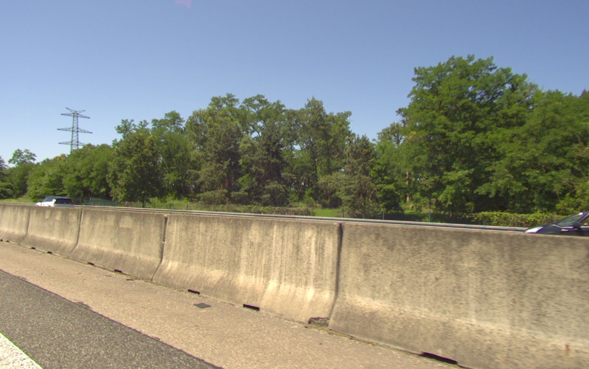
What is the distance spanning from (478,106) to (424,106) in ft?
28.1

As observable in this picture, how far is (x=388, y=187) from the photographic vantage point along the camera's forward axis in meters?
60.4

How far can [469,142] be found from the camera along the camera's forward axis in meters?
54.8

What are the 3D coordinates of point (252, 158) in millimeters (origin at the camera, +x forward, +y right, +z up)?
(78188, -8715, 5268)

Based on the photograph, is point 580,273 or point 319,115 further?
point 319,115

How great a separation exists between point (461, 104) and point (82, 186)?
219ft

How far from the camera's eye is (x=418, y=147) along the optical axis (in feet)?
189

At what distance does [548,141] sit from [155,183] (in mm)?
57118

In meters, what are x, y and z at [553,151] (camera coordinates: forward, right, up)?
(51.12, 32.85, 4.07)

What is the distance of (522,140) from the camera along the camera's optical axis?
53414 mm

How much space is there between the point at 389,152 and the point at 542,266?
6037cm

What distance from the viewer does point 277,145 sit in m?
65.5

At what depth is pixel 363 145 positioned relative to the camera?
207 feet

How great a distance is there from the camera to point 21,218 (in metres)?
11.0

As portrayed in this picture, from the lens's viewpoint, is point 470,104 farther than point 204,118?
No

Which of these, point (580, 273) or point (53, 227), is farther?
point (53, 227)

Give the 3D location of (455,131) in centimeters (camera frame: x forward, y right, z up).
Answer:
(5655, 2302, 747)

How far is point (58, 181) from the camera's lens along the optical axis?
240ft

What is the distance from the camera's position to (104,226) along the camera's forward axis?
776cm

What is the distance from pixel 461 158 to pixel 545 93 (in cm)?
1391

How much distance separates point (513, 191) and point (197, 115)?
5528cm

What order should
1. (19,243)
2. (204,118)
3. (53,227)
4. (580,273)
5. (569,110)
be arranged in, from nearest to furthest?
(580,273), (53,227), (19,243), (569,110), (204,118)

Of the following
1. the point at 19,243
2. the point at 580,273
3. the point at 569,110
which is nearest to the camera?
the point at 580,273
